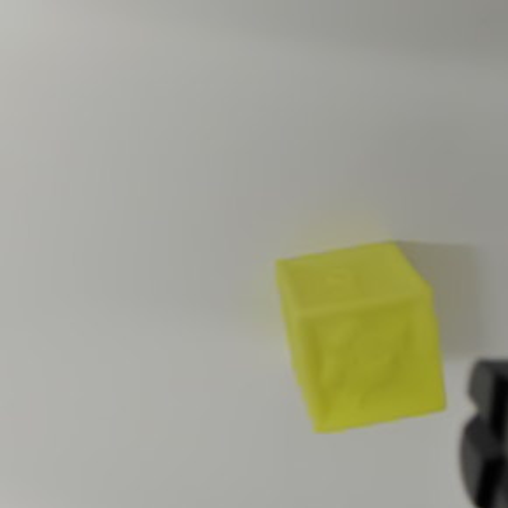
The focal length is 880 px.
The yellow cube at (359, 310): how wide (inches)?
about 2.2in

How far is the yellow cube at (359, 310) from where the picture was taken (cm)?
about 34.8cm

